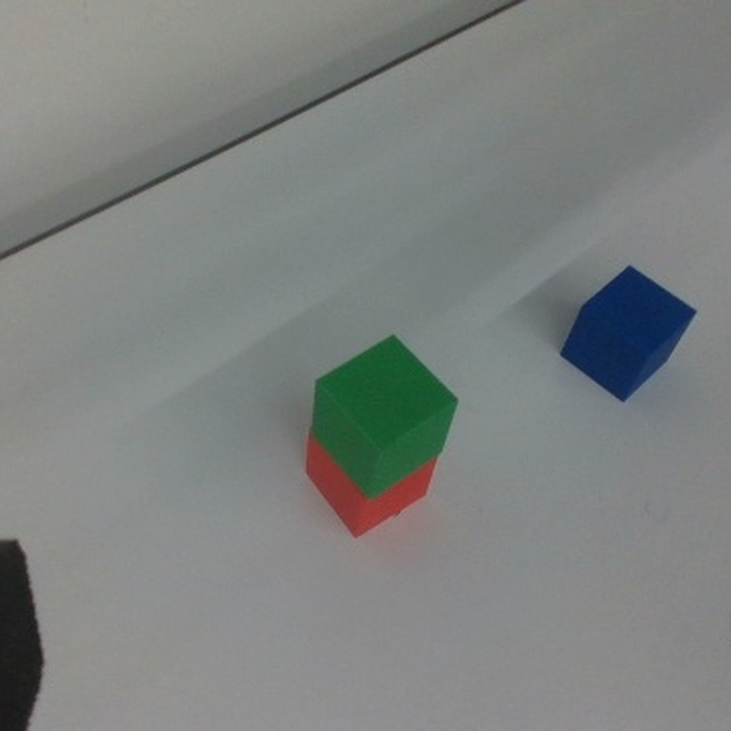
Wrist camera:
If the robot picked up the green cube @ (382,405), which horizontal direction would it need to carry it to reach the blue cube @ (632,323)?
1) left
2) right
2
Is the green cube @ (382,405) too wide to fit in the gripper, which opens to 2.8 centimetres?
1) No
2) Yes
2
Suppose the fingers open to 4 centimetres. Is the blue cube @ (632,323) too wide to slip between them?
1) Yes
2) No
1
